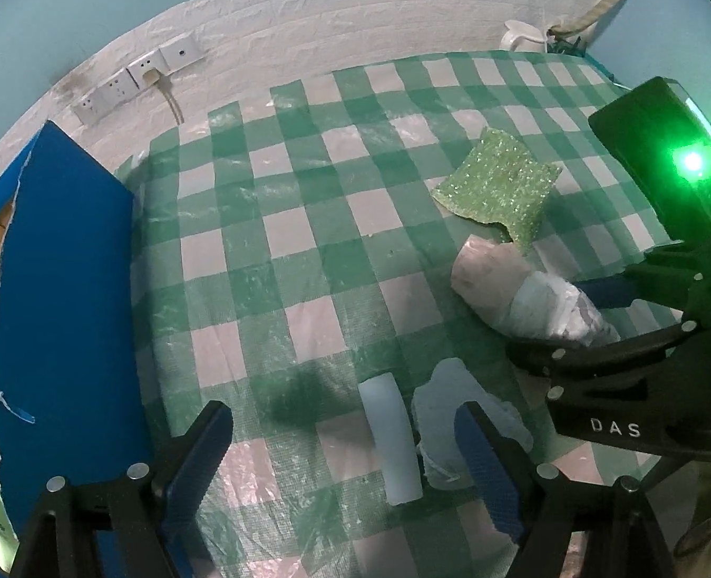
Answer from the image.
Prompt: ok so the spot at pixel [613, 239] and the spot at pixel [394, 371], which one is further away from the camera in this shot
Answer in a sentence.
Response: That's the spot at pixel [613, 239].

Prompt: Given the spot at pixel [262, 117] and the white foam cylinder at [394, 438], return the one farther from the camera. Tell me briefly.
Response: The spot at pixel [262, 117], by depth.

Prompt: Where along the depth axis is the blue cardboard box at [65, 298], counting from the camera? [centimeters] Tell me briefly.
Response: 12.0 cm.

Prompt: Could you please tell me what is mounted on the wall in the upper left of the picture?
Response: It is a row of white electrical sockets.

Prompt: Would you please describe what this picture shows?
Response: Black robotic grippers are over a table with a green and white checked cover, with a few crumpled items and a white stick-like piece on it and a blue box to one side.

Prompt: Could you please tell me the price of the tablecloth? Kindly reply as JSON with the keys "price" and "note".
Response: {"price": null, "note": "The price can't be told from the photo."}

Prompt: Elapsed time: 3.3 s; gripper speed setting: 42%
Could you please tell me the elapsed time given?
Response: 3.3 s

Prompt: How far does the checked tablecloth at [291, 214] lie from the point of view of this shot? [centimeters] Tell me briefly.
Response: Around 21.3 cm.

